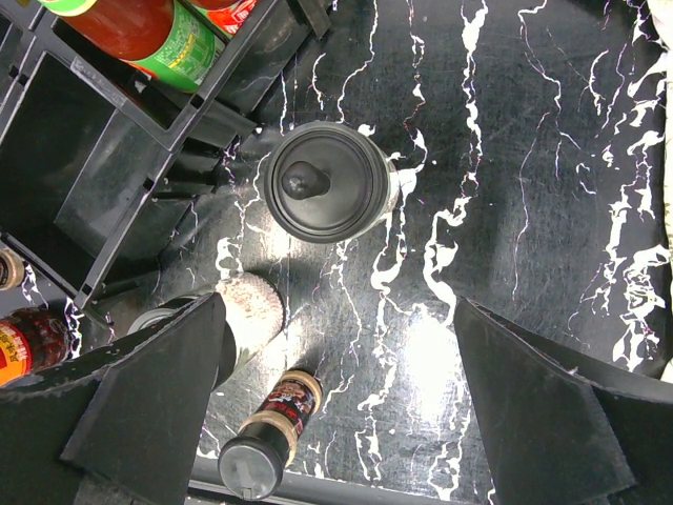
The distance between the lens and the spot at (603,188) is 27.7 cm.
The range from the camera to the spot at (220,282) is 31.2 cm.
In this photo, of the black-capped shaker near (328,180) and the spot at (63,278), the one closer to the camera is the black-capped shaker near (328,180).
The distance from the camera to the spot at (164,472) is 10.2 cm.
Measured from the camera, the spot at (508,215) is 29.2 cm away.
